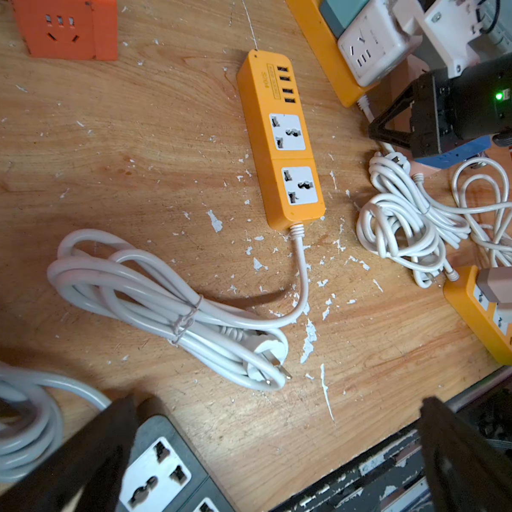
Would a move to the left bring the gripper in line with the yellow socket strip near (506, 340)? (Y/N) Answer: N
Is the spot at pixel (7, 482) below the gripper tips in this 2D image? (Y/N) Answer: Y
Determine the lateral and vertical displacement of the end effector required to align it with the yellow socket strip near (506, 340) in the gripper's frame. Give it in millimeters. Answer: 306 millimetres right; 183 millimetres down
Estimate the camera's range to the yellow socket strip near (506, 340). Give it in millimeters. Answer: 376 millimetres
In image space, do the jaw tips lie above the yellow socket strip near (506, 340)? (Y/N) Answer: N
